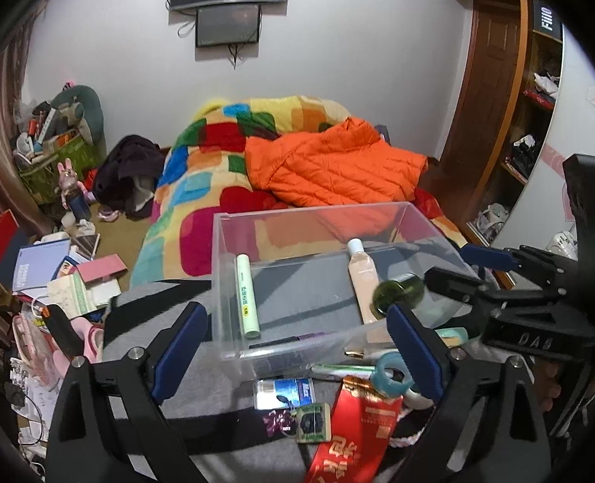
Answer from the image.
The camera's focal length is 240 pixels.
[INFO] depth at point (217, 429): 6 inches
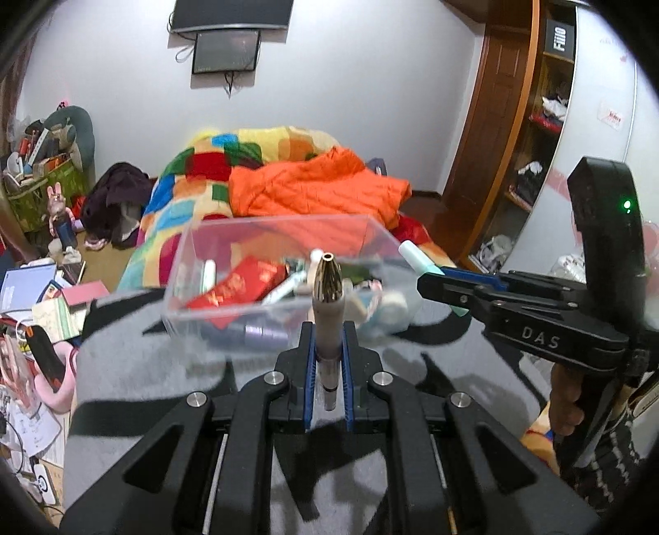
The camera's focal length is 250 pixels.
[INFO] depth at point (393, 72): 58 inches
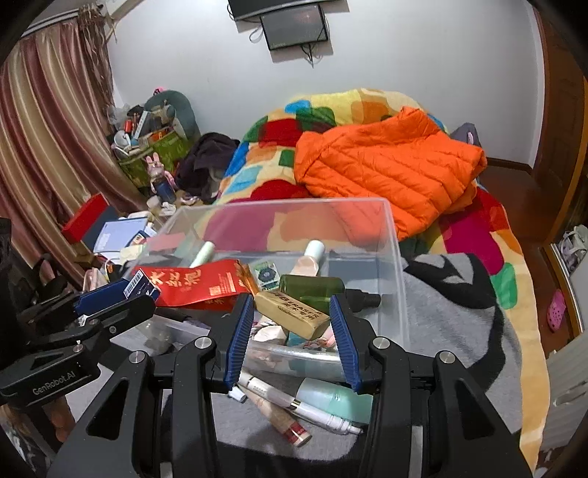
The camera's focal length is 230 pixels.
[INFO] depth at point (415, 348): 6 inches
